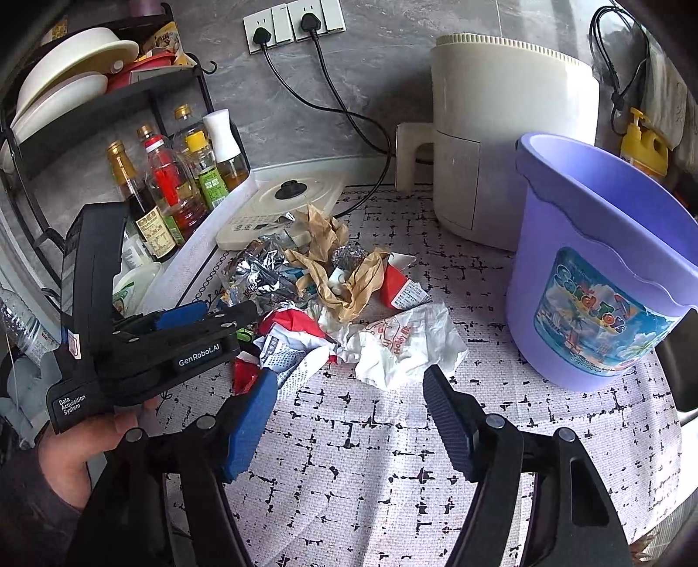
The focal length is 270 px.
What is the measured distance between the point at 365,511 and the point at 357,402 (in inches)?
3.52

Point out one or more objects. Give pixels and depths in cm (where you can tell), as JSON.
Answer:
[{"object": "dish rack", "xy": [124, 96]}, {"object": "purple bucket", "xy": [602, 284]}, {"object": "cream air fryer", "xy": [502, 144], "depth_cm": 20.0}, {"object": "white crumpled wrapper", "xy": [406, 345], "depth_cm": 21.4}]

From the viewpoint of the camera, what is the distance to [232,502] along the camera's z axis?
0.154 meters

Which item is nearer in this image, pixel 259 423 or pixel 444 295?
pixel 259 423

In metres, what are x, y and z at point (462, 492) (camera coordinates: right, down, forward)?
(0.081, 0.138, 0.142)

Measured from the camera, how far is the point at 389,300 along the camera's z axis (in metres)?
0.254

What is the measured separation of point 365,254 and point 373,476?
0.690 ft

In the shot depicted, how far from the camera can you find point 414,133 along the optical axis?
12.26 inches

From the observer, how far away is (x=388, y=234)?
1.160 ft

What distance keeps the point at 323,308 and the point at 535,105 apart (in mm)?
288

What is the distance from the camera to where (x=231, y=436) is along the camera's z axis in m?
0.070

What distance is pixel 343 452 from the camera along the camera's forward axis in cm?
18.0

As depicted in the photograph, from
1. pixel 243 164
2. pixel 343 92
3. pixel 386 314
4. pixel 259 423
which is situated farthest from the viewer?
pixel 243 164

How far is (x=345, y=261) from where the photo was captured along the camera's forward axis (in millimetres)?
275

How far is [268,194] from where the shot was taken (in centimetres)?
44.8

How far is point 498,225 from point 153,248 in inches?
21.47

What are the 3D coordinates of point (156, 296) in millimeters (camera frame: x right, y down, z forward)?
(-266, -3, 303)

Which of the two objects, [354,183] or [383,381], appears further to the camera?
[354,183]
